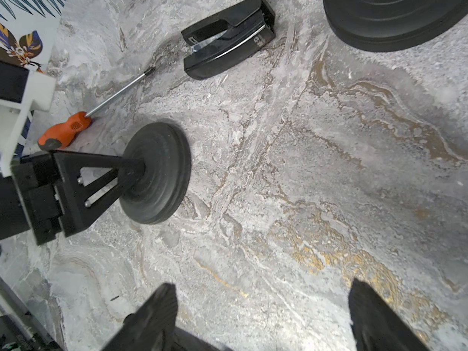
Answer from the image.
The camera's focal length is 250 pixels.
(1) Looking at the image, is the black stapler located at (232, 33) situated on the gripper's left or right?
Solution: left
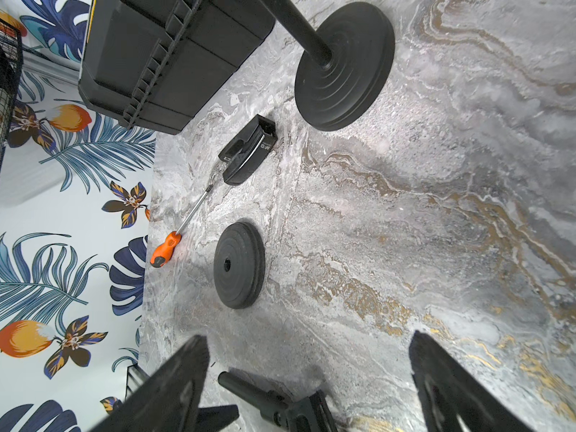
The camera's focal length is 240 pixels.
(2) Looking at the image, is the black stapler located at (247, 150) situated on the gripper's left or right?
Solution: left
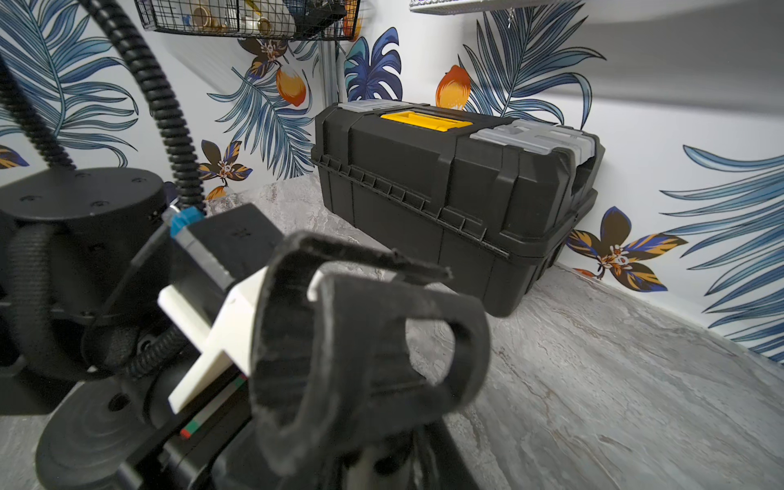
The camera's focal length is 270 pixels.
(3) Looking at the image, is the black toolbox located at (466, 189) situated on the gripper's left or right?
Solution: right
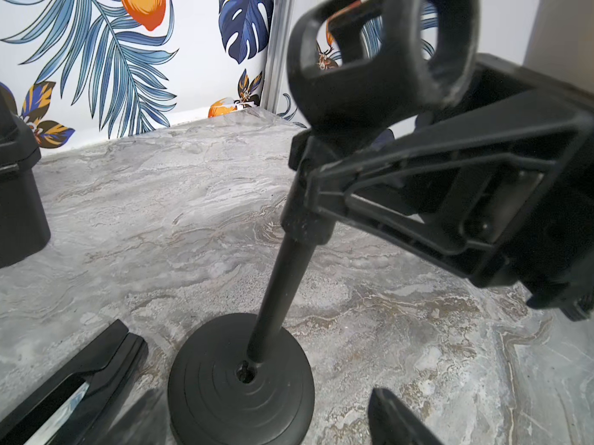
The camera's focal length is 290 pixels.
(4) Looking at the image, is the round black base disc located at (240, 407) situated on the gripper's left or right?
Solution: left
